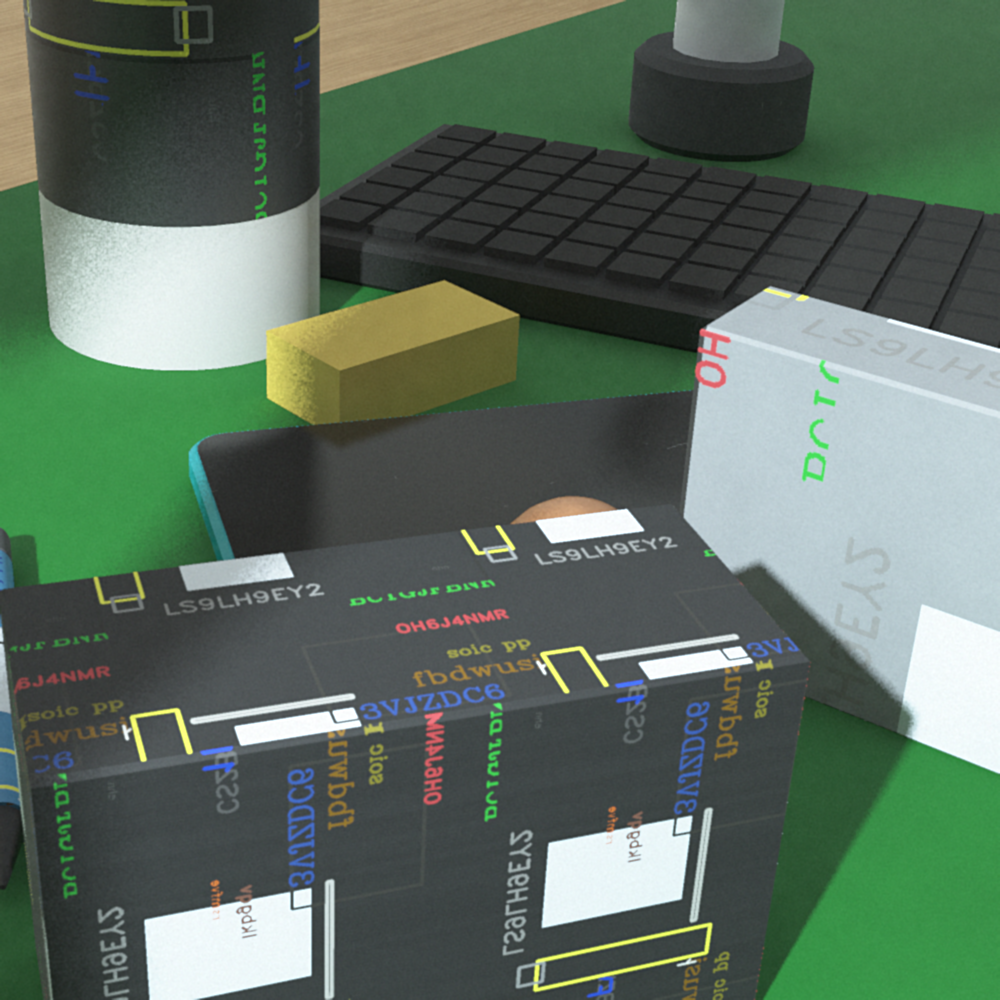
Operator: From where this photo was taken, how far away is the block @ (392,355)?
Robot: 16.7 in
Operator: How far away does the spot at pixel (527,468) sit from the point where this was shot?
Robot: 15.7 in
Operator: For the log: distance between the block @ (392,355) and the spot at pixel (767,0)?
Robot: 11.1 in
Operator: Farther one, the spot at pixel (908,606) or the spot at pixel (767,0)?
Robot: the spot at pixel (767,0)
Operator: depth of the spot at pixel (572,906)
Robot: 9.3 in
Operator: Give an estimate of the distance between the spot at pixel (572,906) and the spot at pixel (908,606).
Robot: 4.3 in
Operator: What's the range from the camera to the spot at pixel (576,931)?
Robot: 9.4 in
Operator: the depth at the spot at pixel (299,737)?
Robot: 8.1 in
